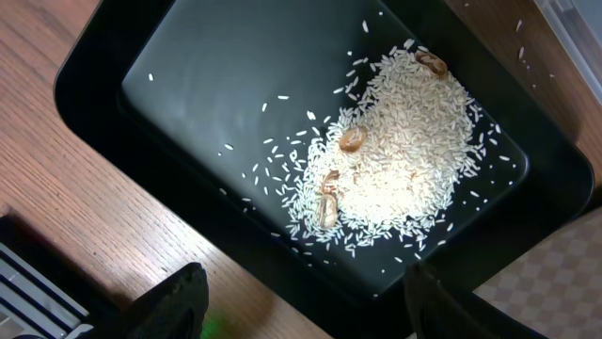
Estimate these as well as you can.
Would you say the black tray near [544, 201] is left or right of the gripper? Right.
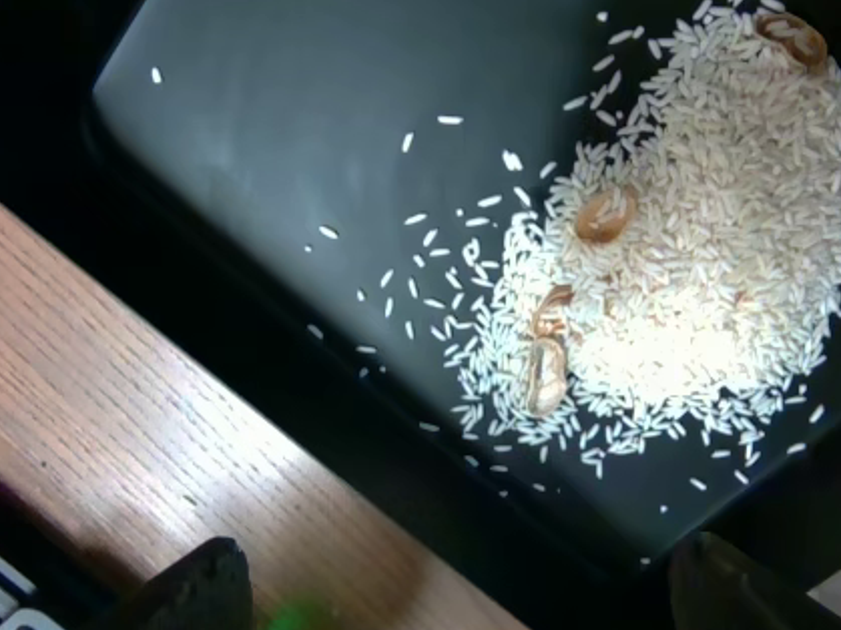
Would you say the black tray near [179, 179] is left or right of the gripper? Left.
